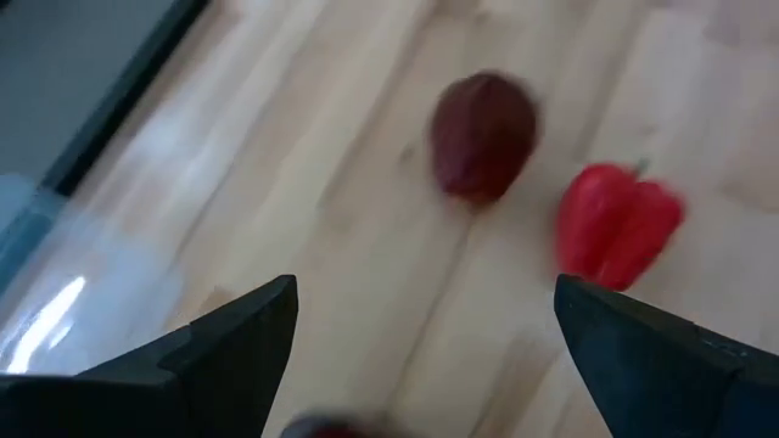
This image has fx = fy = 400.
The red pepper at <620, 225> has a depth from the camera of 223 millimeters.
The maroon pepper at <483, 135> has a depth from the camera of 243 millimeters.
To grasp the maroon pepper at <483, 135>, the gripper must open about 69 millimeters.
